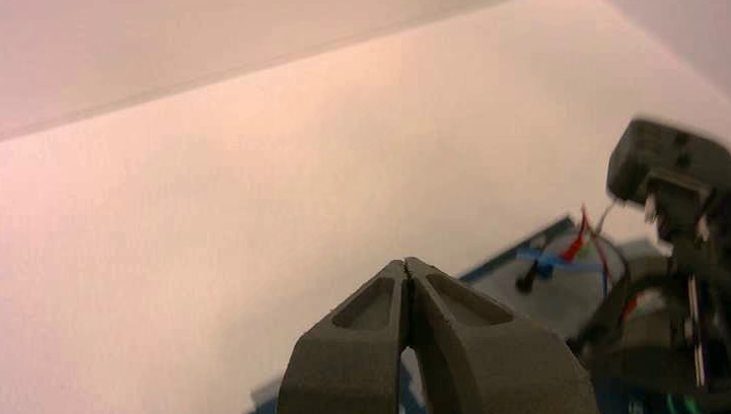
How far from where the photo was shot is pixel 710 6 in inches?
23.61

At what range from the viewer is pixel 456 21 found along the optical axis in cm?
67.7

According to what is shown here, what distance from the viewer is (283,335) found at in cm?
39.9

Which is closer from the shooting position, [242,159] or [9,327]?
[9,327]

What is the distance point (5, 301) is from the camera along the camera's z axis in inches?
15.80

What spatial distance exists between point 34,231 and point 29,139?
5.16 inches

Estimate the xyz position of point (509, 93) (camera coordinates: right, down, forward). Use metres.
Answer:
(0.197, -0.154, 0.592)

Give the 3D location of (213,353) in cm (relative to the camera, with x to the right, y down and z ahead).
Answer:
(-13.2, 12.8, 38.7)

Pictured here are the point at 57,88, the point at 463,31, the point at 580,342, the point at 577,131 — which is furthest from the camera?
the point at 463,31

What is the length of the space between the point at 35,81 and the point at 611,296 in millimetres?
577

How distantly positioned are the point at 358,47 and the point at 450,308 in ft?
1.927

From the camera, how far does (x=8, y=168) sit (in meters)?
0.479

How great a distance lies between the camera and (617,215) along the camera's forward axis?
490 mm

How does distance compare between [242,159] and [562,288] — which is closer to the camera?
[562,288]

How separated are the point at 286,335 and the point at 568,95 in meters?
0.486

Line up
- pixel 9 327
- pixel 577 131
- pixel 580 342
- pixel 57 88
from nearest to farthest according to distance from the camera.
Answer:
pixel 580 342 → pixel 9 327 → pixel 57 88 → pixel 577 131

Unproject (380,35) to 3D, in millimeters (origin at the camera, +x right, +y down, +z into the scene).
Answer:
(23, -253, 642)

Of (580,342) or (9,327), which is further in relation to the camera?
(9,327)

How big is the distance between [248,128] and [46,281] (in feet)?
0.839

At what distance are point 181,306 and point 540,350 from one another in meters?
0.392

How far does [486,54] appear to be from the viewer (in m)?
0.635

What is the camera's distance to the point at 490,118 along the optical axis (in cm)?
56.4

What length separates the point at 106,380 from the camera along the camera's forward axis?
37.0 centimetres
